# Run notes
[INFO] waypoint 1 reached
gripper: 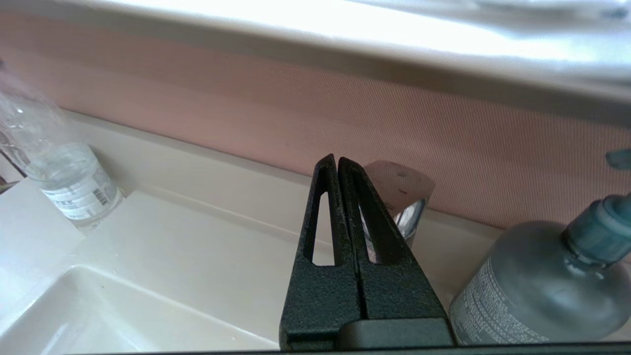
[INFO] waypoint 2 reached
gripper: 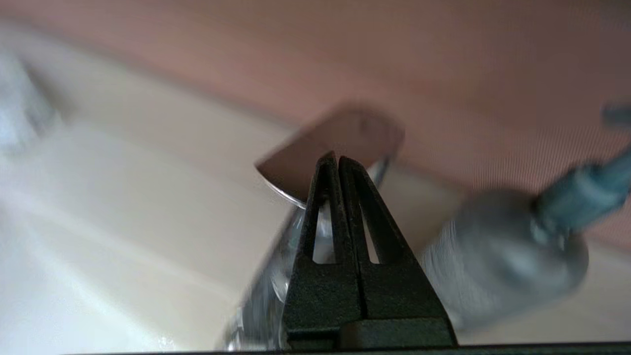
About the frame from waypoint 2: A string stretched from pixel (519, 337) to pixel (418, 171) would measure 16.0 centimeters.
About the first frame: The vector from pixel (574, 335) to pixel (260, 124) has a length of 26.6 centimeters.
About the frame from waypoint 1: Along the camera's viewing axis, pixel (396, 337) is 6.3 centimeters out.
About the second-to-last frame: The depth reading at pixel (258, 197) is 33.6 centimeters.
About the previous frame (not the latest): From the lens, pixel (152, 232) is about 36.2 centimeters away.
